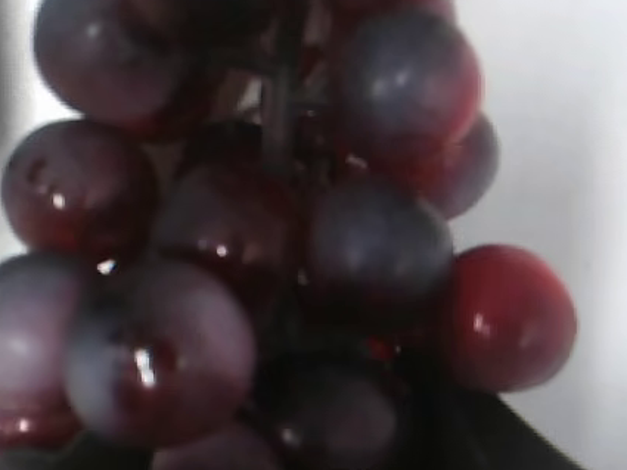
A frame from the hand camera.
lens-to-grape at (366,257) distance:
8.9 cm
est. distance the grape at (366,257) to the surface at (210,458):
3.0 cm
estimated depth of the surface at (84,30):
9.5 cm
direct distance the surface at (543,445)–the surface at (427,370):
2.2 cm
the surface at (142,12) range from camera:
9.5 cm
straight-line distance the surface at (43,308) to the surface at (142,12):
4.0 cm
